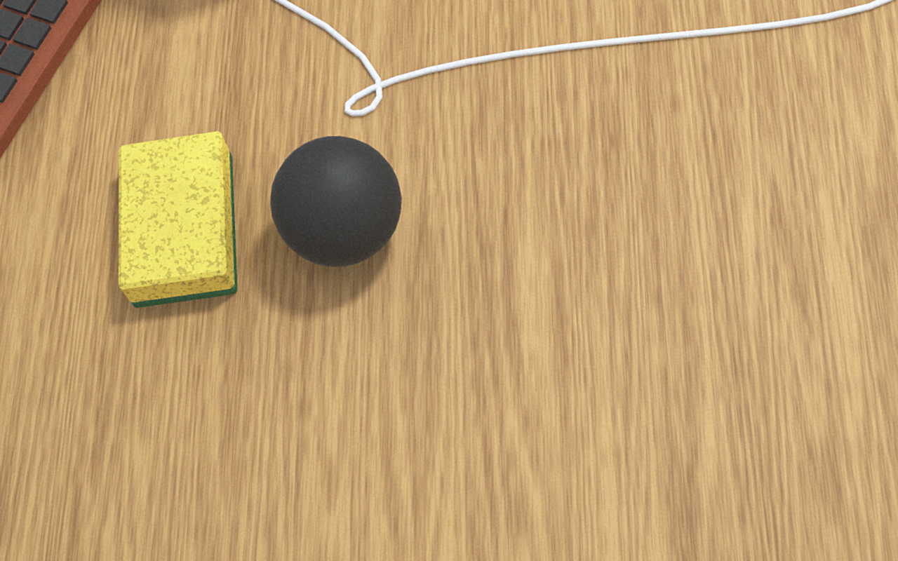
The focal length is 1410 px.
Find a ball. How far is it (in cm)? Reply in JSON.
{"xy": [335, 201], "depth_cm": 68.3}
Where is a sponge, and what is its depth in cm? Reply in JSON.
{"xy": [177, 220], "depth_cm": 73.0}
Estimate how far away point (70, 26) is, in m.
0.809
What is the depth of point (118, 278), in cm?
72.1
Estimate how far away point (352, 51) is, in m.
0.793
